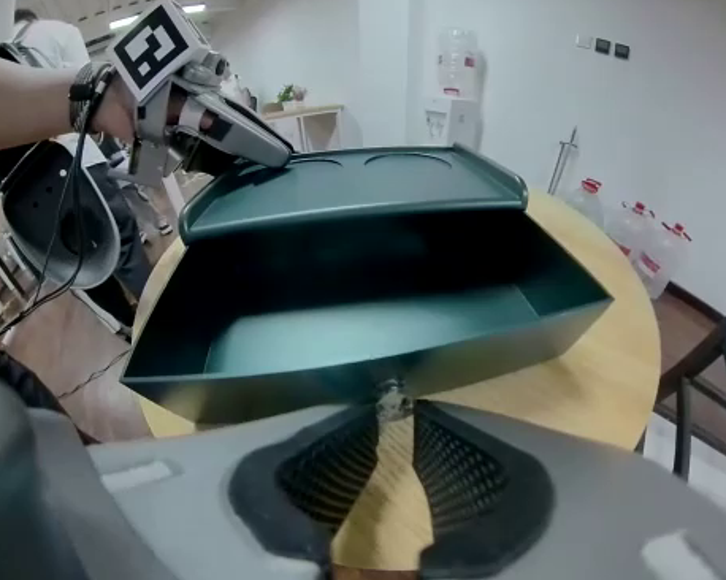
Comparing the spot at pixel <349, 368> and the spot at pixel <503, 189>, the more distant object is the spot at pixel <503, 189>.
In terms of distance to the camera, between the spot at pixel <476, 86> and the spot at pixel <238, 186> the larger belongs to the spot at pixel <476, 86>.
The vector from the spot at pixel <349, 368> to the spot at pixel <320, 103> has a length of 3.19 m.
Measured in 3D, the distance from the spot at pixel <503, 192> to the spot at pixel <238, 186> is 0.21 m.
With the spot at pixel <503, 192> set to zero depth, the spot at pixel <320, 103> sits at 2.22 m.
